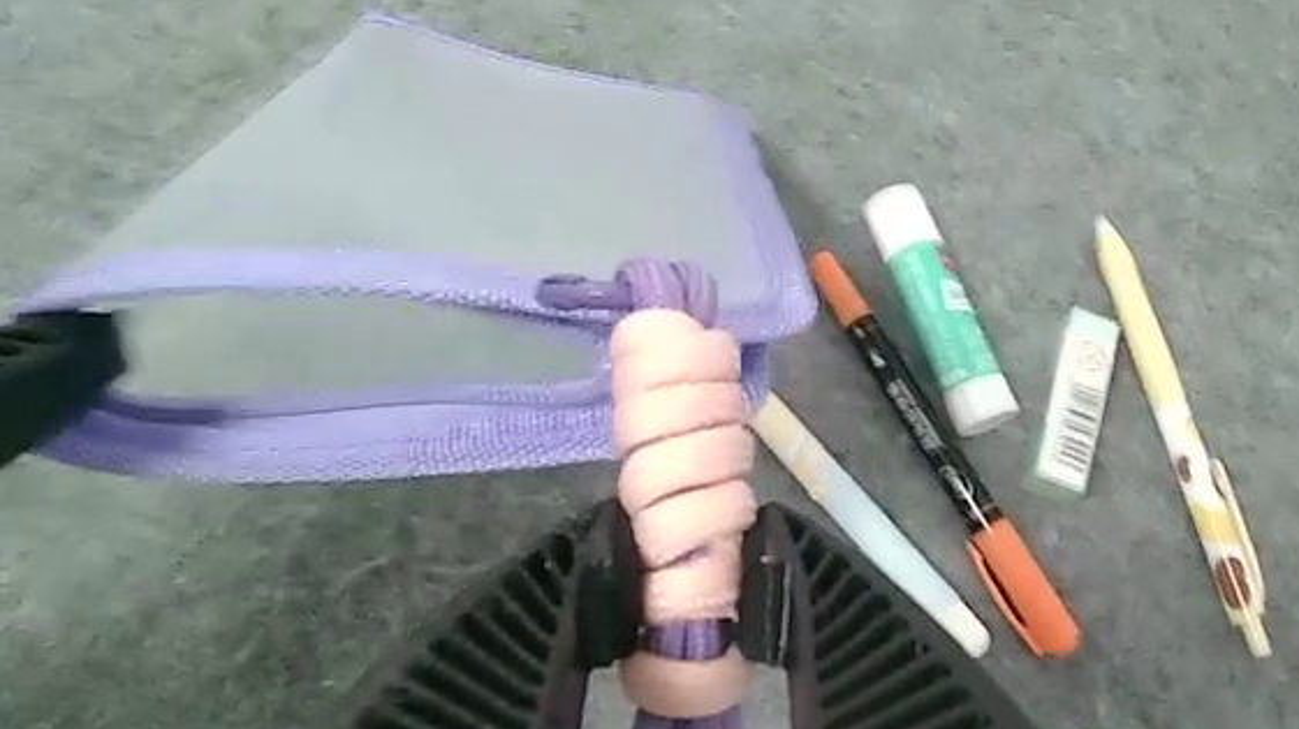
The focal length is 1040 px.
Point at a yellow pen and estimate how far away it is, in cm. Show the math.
Position in the image: (1182, 433)
Edges: (1107, 219), (1267, 655)
Size in pixels = √((1267 - 1107)² + (655 - 219)²) = 464 px
True size ≈ 14.5 cm
Depth = focal length · true size / size in pixels = 1040 · 14.5 / 464 = 32.5 cm
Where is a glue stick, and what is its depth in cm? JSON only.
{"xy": [941, 306], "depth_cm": 32.0}
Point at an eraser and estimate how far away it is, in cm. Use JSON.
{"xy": [1075, 401], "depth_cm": 31.6}
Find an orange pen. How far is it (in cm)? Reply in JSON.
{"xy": [941, 457], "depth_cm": 31.3}
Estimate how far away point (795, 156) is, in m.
0.357
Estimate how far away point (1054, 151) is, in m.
0.370
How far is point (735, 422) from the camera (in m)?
0.135
